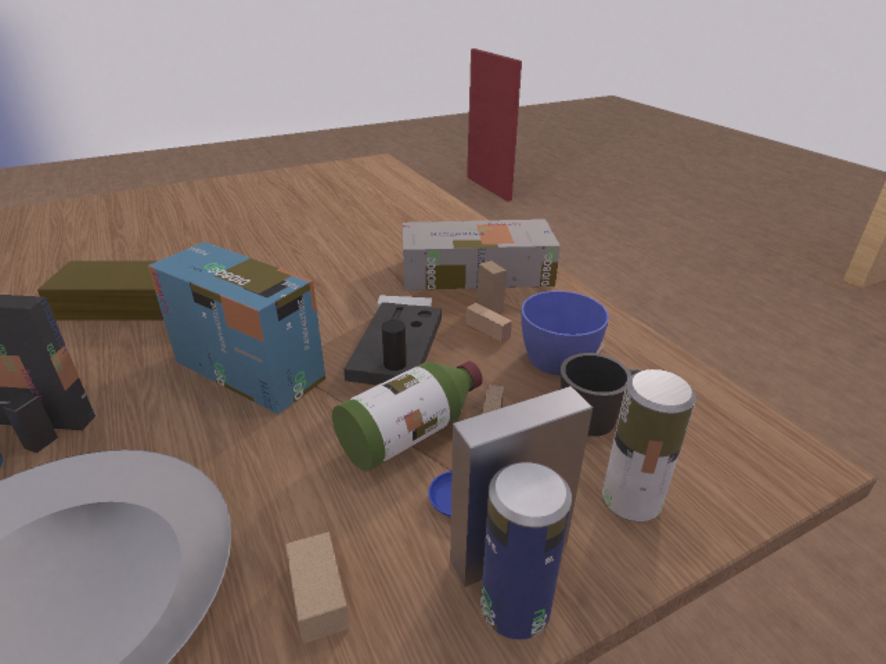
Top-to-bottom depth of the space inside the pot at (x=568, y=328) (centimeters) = 6.1 cm
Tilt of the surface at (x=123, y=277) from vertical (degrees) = 90 deg
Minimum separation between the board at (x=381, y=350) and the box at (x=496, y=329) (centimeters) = 3.4 cm
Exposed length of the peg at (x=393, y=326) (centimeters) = 5.2 cm
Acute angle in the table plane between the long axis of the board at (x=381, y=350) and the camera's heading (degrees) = 11 deg
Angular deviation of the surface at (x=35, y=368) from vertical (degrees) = 0 deg
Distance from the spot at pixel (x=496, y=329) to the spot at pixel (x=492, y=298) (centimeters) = 5.9 cm
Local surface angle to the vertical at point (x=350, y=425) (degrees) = 1 deg
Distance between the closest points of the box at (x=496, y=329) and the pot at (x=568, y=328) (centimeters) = 2.6 cm
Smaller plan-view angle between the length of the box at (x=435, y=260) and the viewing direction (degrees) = 86 deg
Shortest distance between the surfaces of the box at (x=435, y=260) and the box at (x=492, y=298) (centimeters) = 4.0 cm
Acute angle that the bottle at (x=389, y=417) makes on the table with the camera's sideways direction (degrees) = 40 deg
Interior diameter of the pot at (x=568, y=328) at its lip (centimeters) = 9.6 cm
